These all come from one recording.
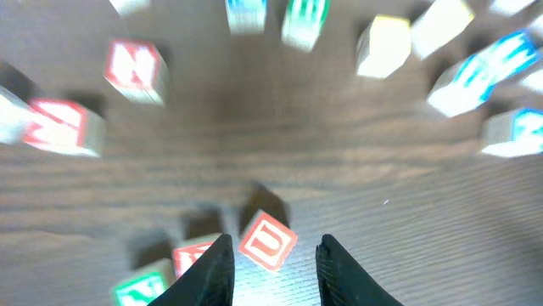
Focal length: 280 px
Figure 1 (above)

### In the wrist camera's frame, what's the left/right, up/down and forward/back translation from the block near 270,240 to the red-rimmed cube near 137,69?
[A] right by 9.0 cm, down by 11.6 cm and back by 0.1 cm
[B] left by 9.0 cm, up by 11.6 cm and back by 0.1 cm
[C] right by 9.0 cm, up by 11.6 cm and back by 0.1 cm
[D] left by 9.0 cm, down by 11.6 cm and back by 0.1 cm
B

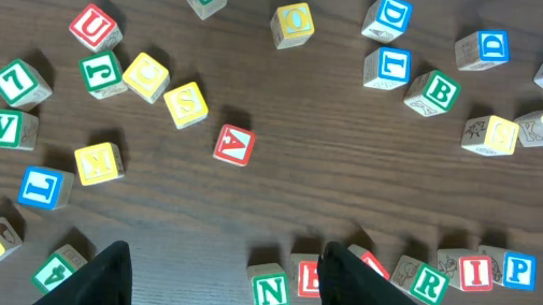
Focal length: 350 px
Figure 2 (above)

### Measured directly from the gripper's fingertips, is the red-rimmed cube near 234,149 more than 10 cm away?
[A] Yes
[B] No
A

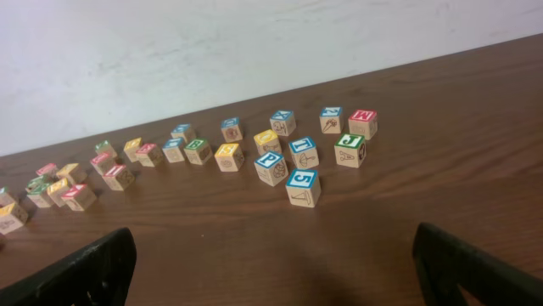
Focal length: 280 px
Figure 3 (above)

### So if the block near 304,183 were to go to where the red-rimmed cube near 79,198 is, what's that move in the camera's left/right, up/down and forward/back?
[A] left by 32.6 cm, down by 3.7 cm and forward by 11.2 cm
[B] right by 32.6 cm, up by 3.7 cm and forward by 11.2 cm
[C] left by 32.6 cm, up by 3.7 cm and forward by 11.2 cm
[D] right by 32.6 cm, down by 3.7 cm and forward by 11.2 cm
A

